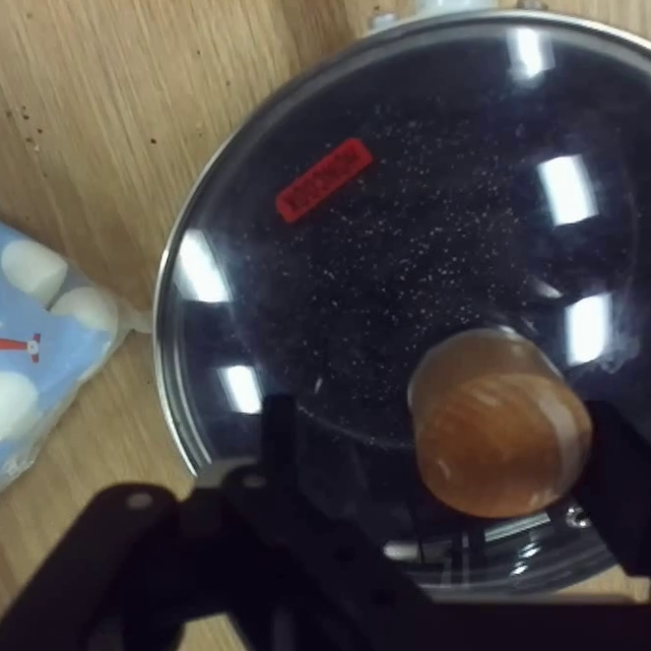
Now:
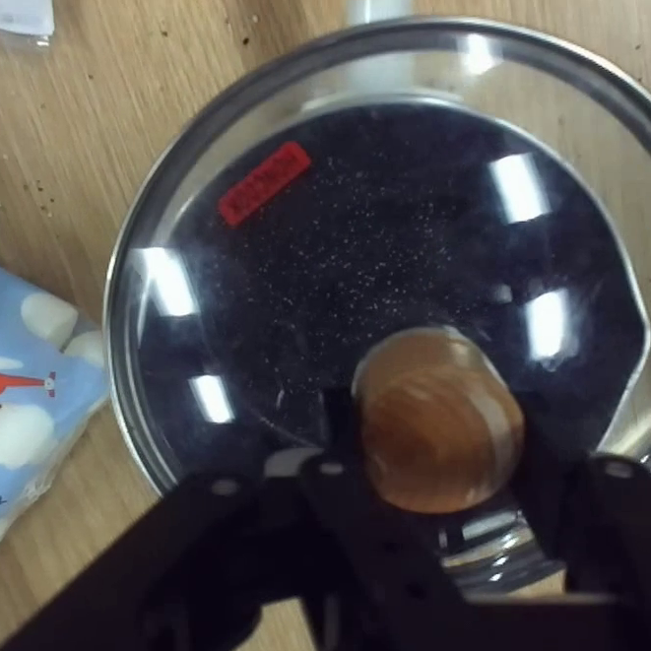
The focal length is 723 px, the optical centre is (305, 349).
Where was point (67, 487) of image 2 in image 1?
[54, 462]
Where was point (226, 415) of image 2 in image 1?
[250, 397]
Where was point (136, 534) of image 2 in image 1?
on the gripper
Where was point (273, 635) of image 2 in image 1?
hidden
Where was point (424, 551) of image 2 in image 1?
on the gripper
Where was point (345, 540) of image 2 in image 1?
on the gripper
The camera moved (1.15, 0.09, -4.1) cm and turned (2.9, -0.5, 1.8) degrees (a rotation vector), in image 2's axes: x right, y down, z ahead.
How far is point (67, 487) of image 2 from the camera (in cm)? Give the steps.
Match in image 1: (54, 462)
Lens distortion: small
With the camera's turn undone = (54, 462) rotated by (-2.9, 0.5, -1.8) degrees = (63, 507)
Shift in y = 507 - 487 = 20 px
Pixels from centre = 507 - 349 = 158 px
Depth = (focal length × move down - pixels from centre × move ahead) / shift = (723 × 0.09 - 158 × (-4.1)) / 20 = (65.07 - (-647.8)) / 20 = 712.87 / 20 = 35.6 cm
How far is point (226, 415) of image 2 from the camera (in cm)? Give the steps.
Match in image 1: (250, 397)
Lens distortion: small
With the camera's turn undone = (250, 397) rotated by (-2.9, 0.5, -1.8) degrees = (258, 435)
Shift in x = 258 - 226 = 32 px
Pixels from centre = 258 - 305 = -47 px
Depth = (focal length × move right - pixels from centre × move ahead) / shift = (723 × 1.15 - (-47) × (-4.1)) / 32 = (831.45 - 192.7) / 32 = 638.75 / 32 = 20.0 cm
